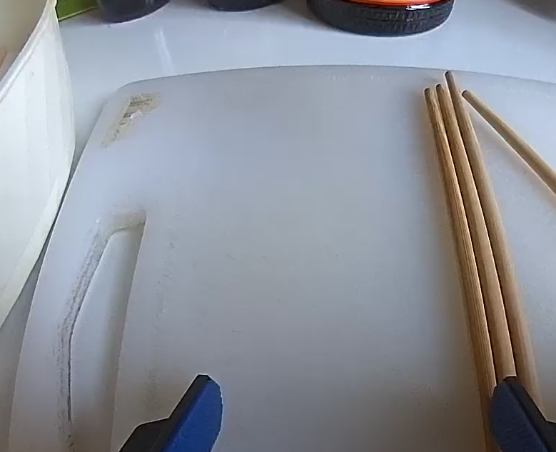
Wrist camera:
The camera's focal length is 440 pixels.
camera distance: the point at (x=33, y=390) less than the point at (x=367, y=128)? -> yes
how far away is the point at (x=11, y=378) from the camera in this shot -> ~14.6 cm
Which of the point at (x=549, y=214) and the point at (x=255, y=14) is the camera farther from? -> the point at (x=255, y=14)
